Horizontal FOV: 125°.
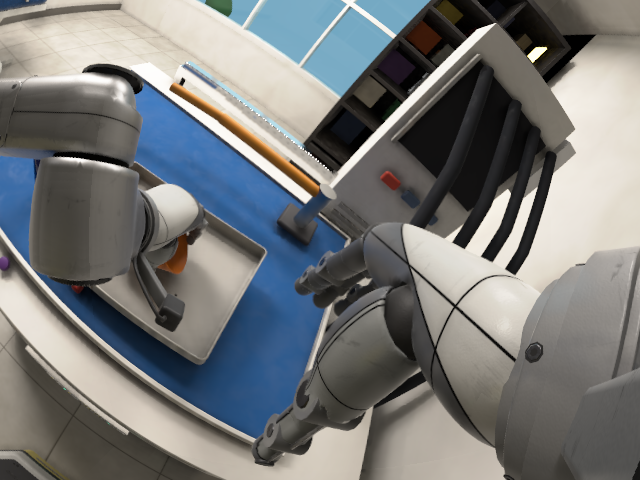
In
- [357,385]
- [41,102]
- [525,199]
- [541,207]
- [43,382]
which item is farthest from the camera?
[525,199]

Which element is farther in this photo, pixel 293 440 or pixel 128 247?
pixel 128 247

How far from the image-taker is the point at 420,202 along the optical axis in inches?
28.34

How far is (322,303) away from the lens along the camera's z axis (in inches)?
8.65

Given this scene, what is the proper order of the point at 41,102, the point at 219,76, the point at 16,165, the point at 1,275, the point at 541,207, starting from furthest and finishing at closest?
1. the point at 219,76
2. the point at 541,207
3. the point at 16,165
4. the point at 1,275
5. the point at 41,102

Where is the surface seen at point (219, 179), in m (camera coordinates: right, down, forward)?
(-0.225, -0.135, 0.622)

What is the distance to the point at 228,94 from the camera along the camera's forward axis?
760mm

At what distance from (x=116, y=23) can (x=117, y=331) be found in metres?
4.087

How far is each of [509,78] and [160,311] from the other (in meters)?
0.735

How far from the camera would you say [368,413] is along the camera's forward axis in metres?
0.506

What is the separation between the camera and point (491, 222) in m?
1.388

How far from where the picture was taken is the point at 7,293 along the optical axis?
0.765 feet

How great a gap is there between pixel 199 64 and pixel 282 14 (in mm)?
1131

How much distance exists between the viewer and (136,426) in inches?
10.66

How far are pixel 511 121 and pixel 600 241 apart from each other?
696 mm

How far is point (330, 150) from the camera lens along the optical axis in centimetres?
224.9

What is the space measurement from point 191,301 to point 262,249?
15.0 centimetres

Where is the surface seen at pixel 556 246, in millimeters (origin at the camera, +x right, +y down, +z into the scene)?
(945, 26, 909)

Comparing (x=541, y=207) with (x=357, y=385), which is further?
(x=541, y=207)

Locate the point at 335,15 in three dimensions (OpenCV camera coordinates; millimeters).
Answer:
(171, -2483, 2590)

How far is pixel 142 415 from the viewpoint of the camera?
285 mm

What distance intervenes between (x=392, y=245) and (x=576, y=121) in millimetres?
1854
